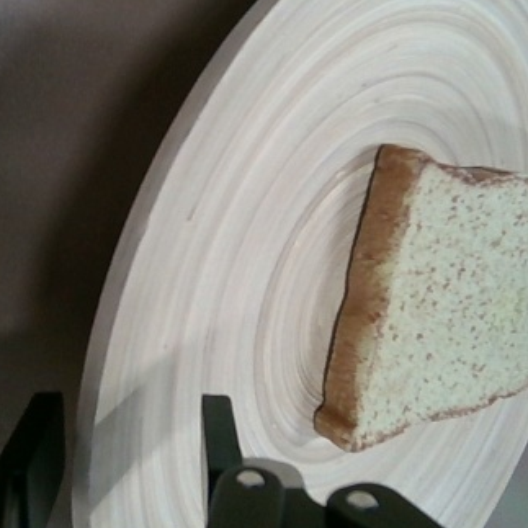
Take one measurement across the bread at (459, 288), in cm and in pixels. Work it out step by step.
Real size ~ 10.9 cm
Edge pixels: (429, 420), (487, 168)
Apparent size = sqrt((487 - 429)**2 + (420 - 168)**2) = 259 px
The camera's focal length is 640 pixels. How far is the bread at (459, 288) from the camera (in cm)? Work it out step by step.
Depth = focal length * real size / apparent size = 640 * 10.9 / 259 = 26.9 cm
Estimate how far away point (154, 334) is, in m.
0.16
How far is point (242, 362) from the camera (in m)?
0.21
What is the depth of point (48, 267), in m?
0.17
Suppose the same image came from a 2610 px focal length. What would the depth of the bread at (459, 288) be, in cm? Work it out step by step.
Depth = focal length * real size / apparent size = 2610 * 10.9 / 259 = 109.8 cm
